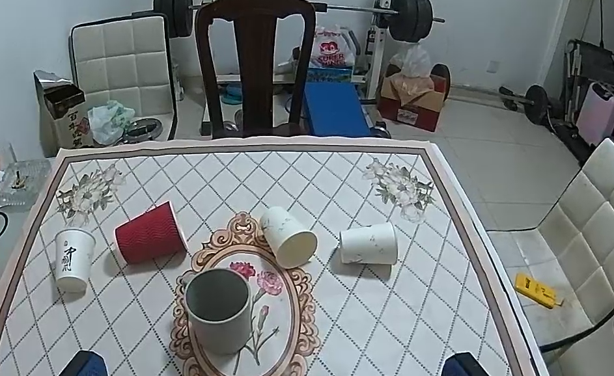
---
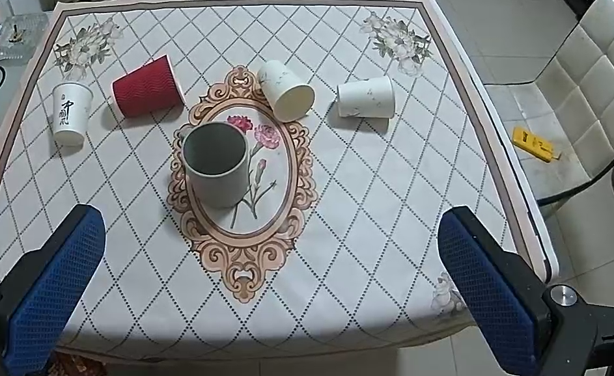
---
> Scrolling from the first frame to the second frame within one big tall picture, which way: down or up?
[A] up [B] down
[B] down
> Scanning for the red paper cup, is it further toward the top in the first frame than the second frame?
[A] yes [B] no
[B] no
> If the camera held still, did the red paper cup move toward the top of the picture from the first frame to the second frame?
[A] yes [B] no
[A] yes
